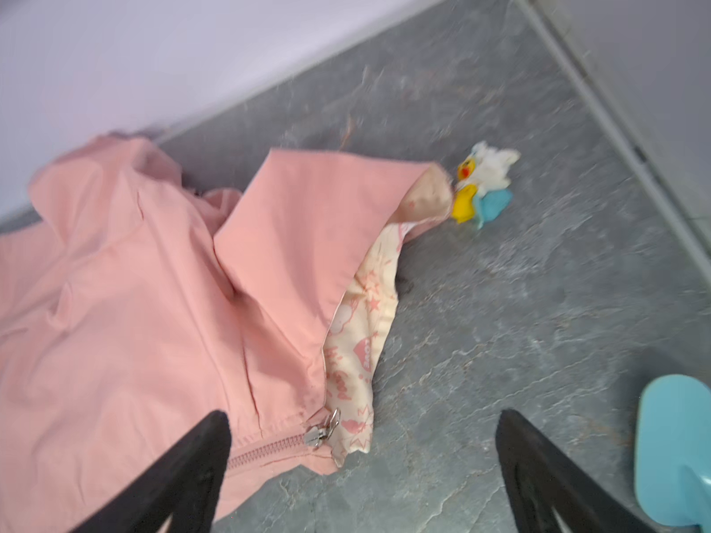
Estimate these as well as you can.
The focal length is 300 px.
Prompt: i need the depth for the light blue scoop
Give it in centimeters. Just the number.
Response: 19.4

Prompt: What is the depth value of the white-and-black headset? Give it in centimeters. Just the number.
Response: not found

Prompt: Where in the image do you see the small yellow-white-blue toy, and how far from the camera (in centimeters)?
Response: (480,184), 24.7 cm

